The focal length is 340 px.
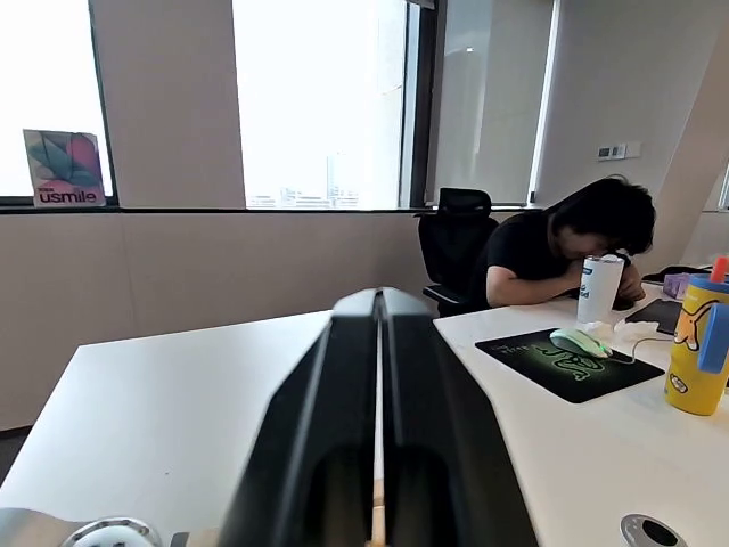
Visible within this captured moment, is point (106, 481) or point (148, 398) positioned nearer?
point (106, 481)

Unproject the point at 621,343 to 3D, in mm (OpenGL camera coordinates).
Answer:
(443, -97, -614)

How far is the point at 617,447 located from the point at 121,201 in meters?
1.731

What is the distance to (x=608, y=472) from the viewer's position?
34.9 centimetres

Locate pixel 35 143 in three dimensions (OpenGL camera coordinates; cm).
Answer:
(-122.7, 53.4, -124.9)

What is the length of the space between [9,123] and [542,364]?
1.899 m

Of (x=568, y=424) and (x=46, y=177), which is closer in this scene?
(x=568, y=424)

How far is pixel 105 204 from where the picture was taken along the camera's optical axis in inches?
54.80

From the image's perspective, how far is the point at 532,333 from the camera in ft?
2.194

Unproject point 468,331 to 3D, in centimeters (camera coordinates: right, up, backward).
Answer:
(19.5, -8.4, -68.7)

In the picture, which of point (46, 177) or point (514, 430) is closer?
point (514, 430)

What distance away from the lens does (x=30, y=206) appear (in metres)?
1.309

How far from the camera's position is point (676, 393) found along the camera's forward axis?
442 millimetres

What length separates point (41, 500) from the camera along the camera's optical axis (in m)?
0.320

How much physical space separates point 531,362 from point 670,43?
2.341 meters

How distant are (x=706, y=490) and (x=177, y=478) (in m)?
0.513

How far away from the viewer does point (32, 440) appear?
39.7 centimetres

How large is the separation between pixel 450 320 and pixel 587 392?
11.79 inches

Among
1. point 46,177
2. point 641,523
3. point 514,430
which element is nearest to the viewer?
point 641,523

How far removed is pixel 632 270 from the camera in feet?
2.621

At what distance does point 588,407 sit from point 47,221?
5.766 ft

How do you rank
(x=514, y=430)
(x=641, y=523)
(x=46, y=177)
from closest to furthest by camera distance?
(x=641, y=523)
(x=514, y=430)
(x=46, y=177)

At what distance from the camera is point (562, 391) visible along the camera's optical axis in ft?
1.581
